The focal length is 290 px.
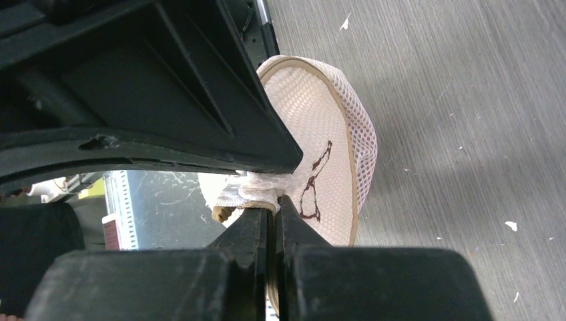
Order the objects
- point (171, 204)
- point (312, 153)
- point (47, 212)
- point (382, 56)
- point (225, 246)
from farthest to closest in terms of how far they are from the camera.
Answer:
point (47, 212) → point (171, 204) → point (382, 56) → point (312, 153) → point (225, 246)

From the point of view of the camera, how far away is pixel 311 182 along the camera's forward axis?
145 millimetres

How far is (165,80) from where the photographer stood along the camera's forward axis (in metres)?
0.094

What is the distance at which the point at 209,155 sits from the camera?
0.098 meters

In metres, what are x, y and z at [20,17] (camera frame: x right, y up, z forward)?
(-0.056, 0.032, 0.062)

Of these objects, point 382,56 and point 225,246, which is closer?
point 225,246

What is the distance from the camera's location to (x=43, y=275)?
2.508ft

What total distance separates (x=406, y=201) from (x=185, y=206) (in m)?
0.385

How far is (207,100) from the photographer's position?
0.100 metres

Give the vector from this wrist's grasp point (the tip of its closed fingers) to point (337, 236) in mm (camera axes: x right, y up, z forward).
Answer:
(35, -22, 11)

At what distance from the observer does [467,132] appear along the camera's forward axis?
28.2 cm

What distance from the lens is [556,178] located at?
0.245 metres

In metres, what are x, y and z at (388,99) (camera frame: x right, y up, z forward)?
(0.123, 0.073, 0.327)

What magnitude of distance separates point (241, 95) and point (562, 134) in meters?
0.285

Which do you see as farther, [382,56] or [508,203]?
[382,56]

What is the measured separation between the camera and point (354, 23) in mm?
348

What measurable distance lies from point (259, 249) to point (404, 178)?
280 millimetres

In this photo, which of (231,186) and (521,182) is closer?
(231,186)

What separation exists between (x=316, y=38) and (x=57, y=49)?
1.170ft

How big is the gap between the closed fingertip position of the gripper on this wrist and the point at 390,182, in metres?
0.218

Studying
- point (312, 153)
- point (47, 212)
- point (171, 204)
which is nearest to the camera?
point (312, 153)

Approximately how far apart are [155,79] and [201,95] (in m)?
0.015

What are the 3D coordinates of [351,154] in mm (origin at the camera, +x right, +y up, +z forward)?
(42, 5, 167)

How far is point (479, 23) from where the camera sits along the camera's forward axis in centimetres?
27.5

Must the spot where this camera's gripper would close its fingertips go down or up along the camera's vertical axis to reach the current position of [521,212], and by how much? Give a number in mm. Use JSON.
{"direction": "down", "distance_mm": 26}

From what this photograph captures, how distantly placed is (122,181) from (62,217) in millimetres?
331

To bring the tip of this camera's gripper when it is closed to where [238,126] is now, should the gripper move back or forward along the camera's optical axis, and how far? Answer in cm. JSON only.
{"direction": "back", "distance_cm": 3.8}
